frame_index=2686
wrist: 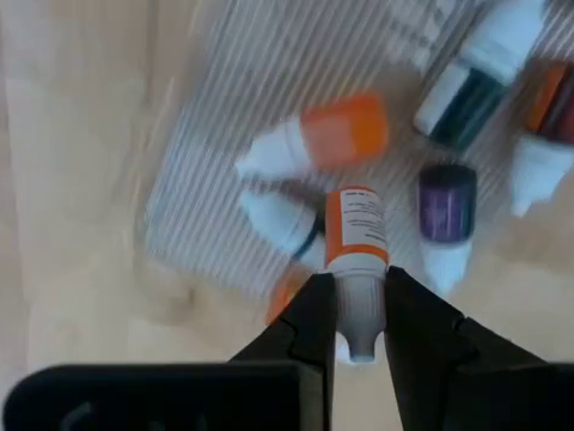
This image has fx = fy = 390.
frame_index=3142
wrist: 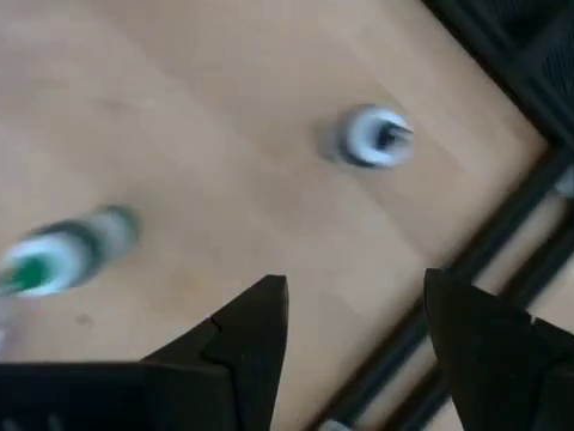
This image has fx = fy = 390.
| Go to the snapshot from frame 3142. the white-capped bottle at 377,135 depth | 7.5 inches |
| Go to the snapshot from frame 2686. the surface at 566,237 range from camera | 5.1 inches |
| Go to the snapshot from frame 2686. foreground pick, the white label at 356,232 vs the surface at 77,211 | the white label at 356,232 |
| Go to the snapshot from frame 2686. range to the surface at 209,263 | 5.9 inches |
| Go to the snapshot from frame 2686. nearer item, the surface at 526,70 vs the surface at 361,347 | the surface at 361,347 |
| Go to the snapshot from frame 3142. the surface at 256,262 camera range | 11.2 inches |
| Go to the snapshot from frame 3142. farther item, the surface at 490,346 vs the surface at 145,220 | the surface at 145,220 |
